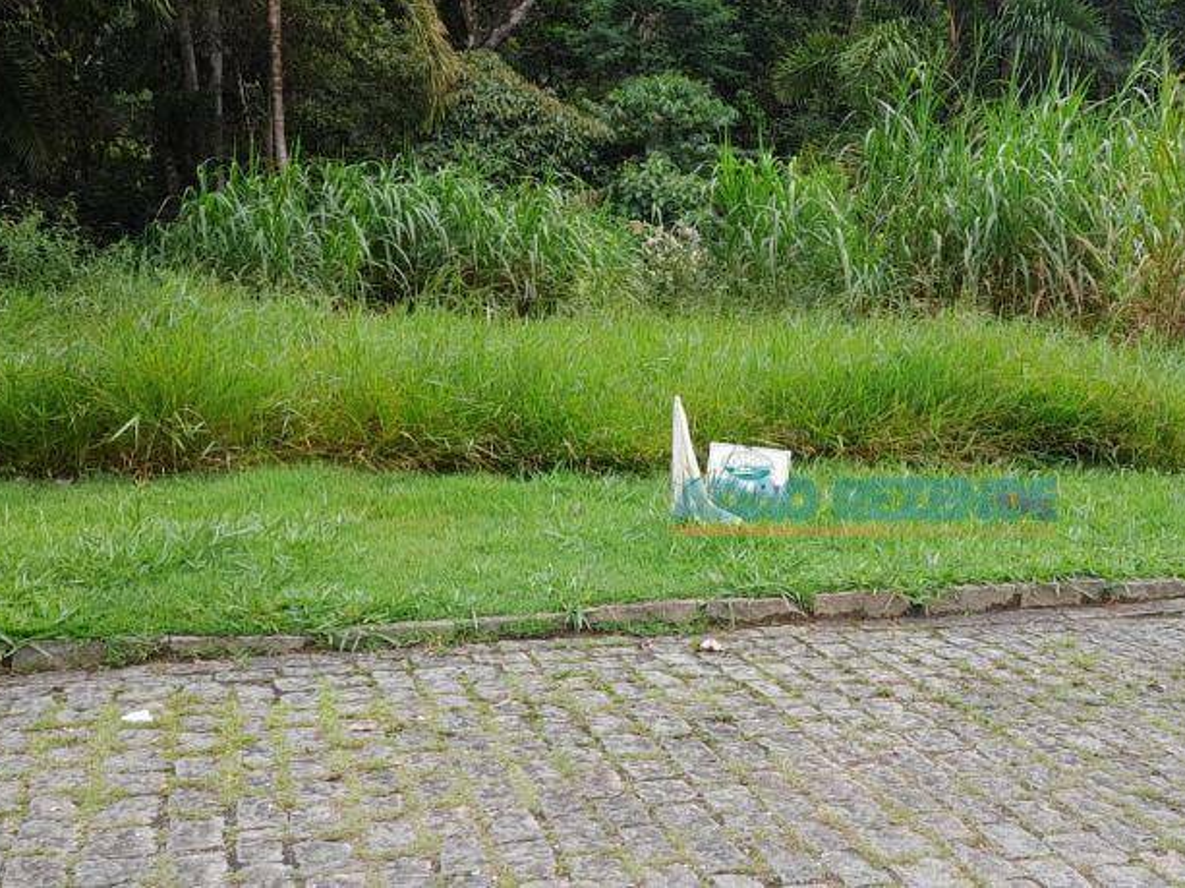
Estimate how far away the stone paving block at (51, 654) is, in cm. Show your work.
Opposite edges: (10, 657), (104, 653)
Physical size ≈ 24.9 cm
Apparent size = √((104 − 10)² + (657 − 653)²) = 94 px
Focal length ≈ 1520 px
Depth = focal length × physical size ÷ apparent size = 1520 × 24.9 ÷ 94 = 402.6 cm
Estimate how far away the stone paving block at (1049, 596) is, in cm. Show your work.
Opposite edges: (1019, 596), (1086, 594)
Physical size ≈ 22.3 cm
Apparent size = √((1086 − 1019)² + (596 − 594)²) = 67 px
Depth = focal length × physical size ÷ apparent size = 1520 × 22.3 ÷ 67 = 505.9 cm
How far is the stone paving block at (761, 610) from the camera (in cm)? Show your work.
Opposite edges: (707, 613), (802, 611)
Physical size ≈ 29.4 cm
Apparent size = √((802 − 707)² + (613 − 611)²) = 95 px
Depth = focal length × physical size ÷ apparent size = 1520 × 29.4 ÷ 95 = 470.4 cm
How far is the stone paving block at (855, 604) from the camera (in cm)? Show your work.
Opposite edges: (811, 604), (910, 604)
Physical size ≈ 31.3 cm
Apparent size = 910 − 811 = 99 px
Depth = focal length × physical size ÷ apparent size = 1520 × 31.3 ÷ 99 = 480.6 cm
